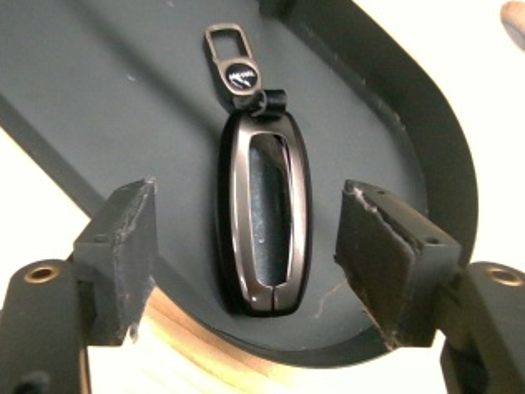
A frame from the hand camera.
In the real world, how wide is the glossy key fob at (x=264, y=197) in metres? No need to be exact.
Roughly 0.04 meters.
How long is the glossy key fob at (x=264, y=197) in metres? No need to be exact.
Roughly 0.08 meters.
